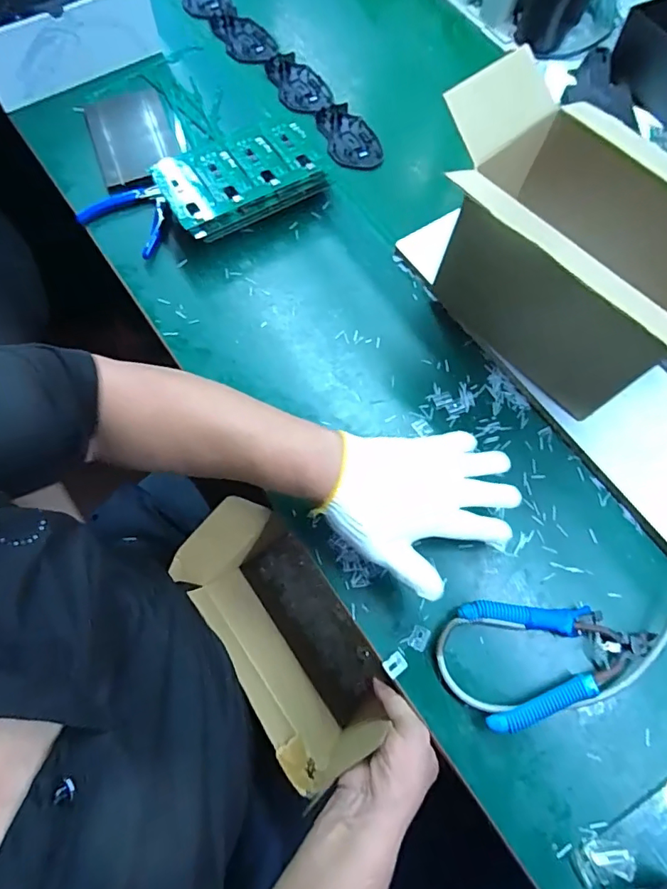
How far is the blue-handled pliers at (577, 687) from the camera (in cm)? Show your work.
Opposite edges: (456, 610), (655, 637)
Actual size across the view ~ 18.5 cm
Size in the image = sqrt((655 - 456)**2 + (637 - 610)**2) = 201 px
Focal length ~ 500 px
Distance = focal length * actual size / size in the image = 500 * 18.5 / 201 = 46.0 cm
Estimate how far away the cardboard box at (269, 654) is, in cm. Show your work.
Opposite edges: (208, 516), (351, 768)
Actual size across the view ~ 31.7 cm
Size in the image = sqrt((351 - 208)**2 + (768 - 516)**2) = 290 px
Distance = focal length * actual size / size in the image = 500 * 31.7 / 290 = 54.7 cm
